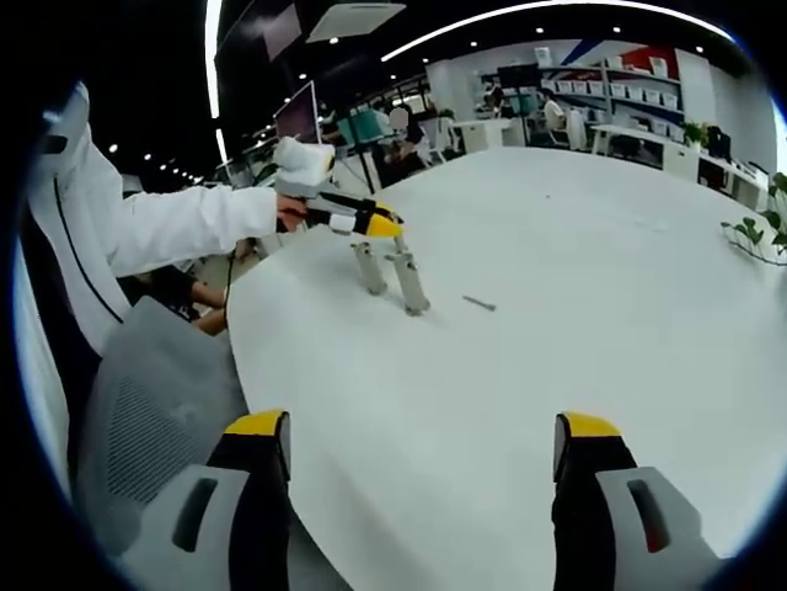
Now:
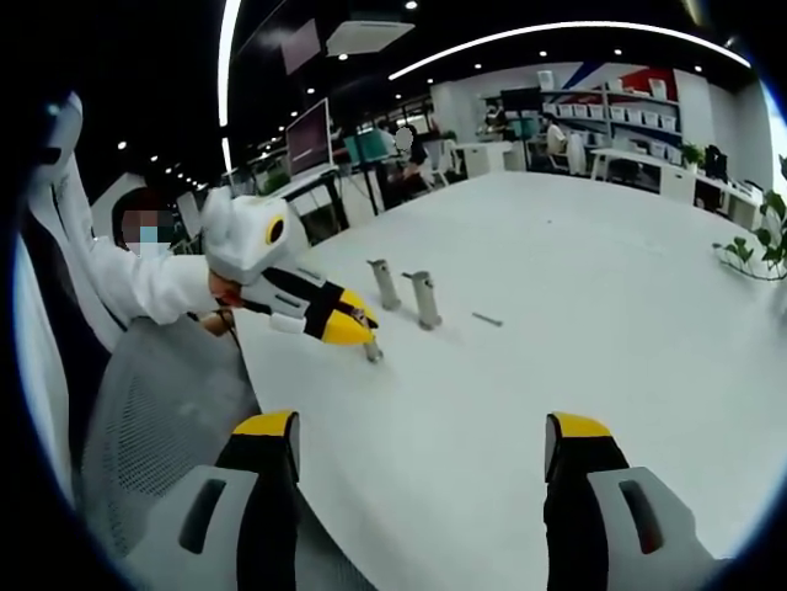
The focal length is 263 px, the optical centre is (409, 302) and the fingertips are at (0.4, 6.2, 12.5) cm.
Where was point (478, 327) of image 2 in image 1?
[469, 312]
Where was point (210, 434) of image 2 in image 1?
[200, 433]
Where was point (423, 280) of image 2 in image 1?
[406, 262]
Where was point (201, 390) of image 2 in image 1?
[190, 391]
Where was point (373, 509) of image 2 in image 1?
[370, 501]
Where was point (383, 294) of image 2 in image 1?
[368, 279]
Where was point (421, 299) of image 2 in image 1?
[405, 283]
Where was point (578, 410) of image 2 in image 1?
[586, 409]
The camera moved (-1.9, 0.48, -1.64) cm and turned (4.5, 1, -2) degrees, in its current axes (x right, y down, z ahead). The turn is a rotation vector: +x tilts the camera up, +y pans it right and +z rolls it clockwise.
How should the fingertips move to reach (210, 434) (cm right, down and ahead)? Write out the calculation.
Match in image 1: (200, 433)
Lens distortion: too large to triangulate
Depth by eye ~ 18.0 cm
Right of the camera ~ -19.8 cm
Down from the camera ~ 13.1 cm
Offset = (right, down, depth) - fingertips = (-19.8, 13.1, 18.0) - (0.4, 6.2, 12.5) = (-20.2, 6.9, 5.5) cm
Between the fingers? no
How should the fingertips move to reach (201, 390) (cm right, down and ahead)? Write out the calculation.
Match in image 1: (190, 391)
Lens distortion: too large to triangulate
Depth by eye ~ 21.5 cm
Right of the camera ~ -23.7 cm
Down from the camera ~ 10.0 cm
Offset = (right, down, depth) - fingertips = (-23.7, 10.0, 21.5) - (0.4, 6.2, 12.5) = (-24.1, 3.8, 9.0) cm
Between the fingers? no
